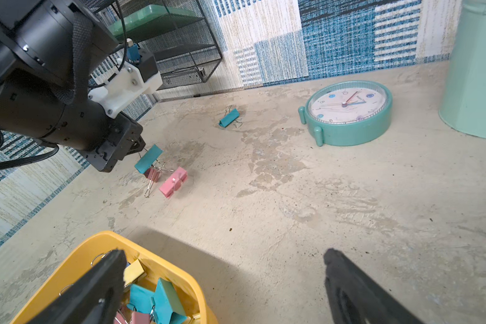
### Moving the teal clip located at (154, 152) away from the photo's centre by pulling: which side is the puller on, right or left?
left

### Suppose the lens faces south horizontally: is the teal clip more to the west or east of the image centre?
east

### In photo terms, if a rope tied to the round teal clock is pulled rightwards, does the round teal clock move away from the centre or toward the centre?
away from the centre

### In an upside-down mirrored copy of this picture, flipped only top to bottom, which half holds the round teal clock: left or right?
right

